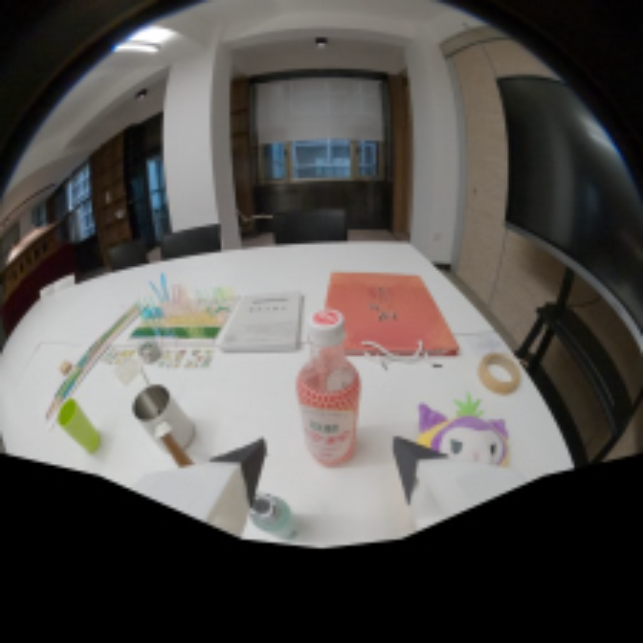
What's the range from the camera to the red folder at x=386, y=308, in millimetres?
609 mm
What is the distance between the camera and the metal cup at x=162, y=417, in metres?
0.273 m
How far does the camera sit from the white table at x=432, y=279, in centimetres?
78.7 cm
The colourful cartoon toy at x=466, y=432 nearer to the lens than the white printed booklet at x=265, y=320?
yes
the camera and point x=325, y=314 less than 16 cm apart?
no
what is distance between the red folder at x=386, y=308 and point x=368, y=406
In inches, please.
11.5 in
